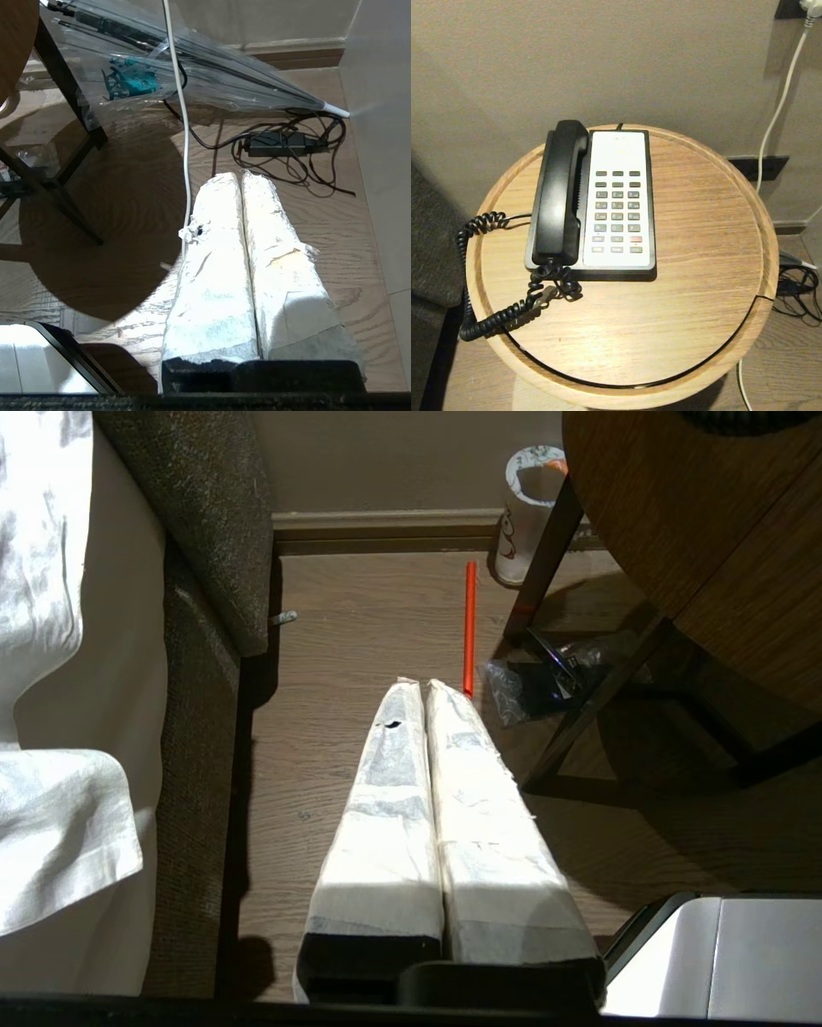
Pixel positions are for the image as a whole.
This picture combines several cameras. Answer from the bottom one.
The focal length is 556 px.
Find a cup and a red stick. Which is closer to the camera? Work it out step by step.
Cup: pixel (532, 504), depth ≈ 67.8 cm
Red stick: pixel (470, 624), depth ≈ 82.6 cm
Comparison: 67.8 < 82.6
Closer: cup
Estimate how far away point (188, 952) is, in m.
0.480
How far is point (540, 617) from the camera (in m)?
0.836
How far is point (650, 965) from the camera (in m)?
0.408
